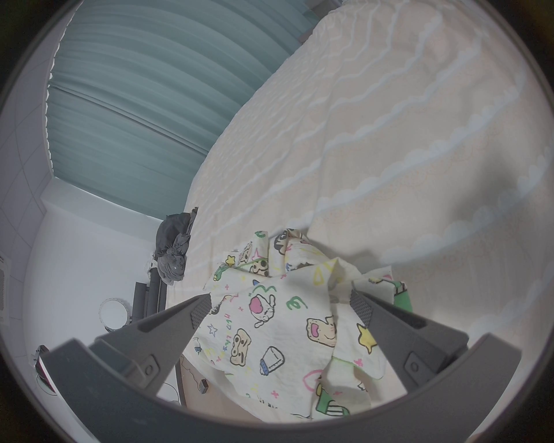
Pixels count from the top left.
Question: Which is nearer to the camera, would you say: point (x=378, y=147) or point (x=323, y=155)?
A. point (x=378, y=147) B. point (x=323, y=155)
Answer: A.

Question: How far apart, point to point, are point (x=371, y=205) and point (x=378, y=147)?
A. 9 millimetres B. 17 millimetres C. 72 millimetres D. 35 millimetres
Answer: C.

Question: Any idea how far point (x=239, y=94) is from point (x=313, y=241)?
A. 1470 millimetres B. 764 millimetres C. 2828 millimetres
Answer: A.

Question: Find the depth of point (x=222, y=175).
A. 573 millimetres B. 323 millimetres C. 1811 millimetres D. 1019 millimetres
Answer: A.

Question: Say whether point (x=384, y=187) is located less than 170 millimetres from the camera that shot this.
A. No B. Yes
Answer: B.

Question: Give me the range from the camera to point (x=239, y=94).
A. 2156 millimetres B. 494 millimetres C. 1032 millimetres D. 4502 millimetres
Answer: C.

